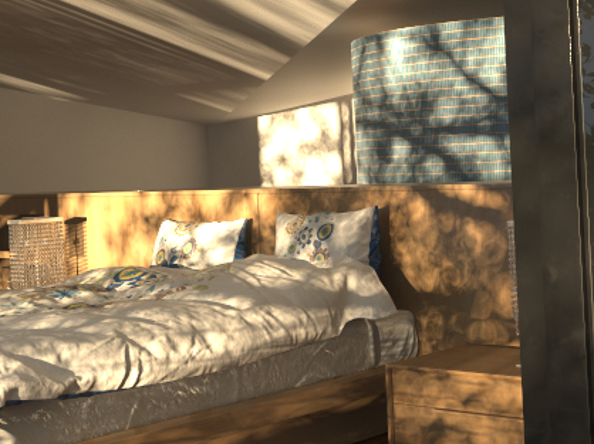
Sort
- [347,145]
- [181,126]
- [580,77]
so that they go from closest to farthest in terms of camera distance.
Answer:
[580,77]
[347,145]
[181,126]

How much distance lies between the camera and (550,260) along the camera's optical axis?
1287 millimetres

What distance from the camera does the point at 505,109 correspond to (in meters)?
5.83

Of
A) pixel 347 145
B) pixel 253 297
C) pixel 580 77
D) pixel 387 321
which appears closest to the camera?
pixel 580 77

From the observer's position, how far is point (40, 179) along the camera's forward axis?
1051 centimetres

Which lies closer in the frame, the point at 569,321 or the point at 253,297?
the point at 569,321

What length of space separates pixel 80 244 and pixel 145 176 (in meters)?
4.48

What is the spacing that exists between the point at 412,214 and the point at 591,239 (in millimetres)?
3919

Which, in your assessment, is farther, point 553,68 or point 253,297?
point 253,297

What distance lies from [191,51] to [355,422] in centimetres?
387

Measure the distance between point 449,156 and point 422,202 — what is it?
0.95 m

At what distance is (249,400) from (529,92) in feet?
10.7

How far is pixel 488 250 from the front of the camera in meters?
4.91

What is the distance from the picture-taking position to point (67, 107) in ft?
35.0

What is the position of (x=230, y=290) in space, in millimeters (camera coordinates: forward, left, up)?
(4757, 241, -250)

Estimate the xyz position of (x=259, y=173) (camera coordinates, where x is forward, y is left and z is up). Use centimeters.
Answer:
(1131, 33, 44)

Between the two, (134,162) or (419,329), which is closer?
(419,329)

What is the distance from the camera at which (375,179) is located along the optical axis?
6538mm

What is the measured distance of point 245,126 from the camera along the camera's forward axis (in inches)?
449

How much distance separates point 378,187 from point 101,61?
3959 millimetres

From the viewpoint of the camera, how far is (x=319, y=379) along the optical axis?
188 inches

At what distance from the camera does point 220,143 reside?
458 inches

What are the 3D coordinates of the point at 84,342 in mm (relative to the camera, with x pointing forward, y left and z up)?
(4086, 659, -373)
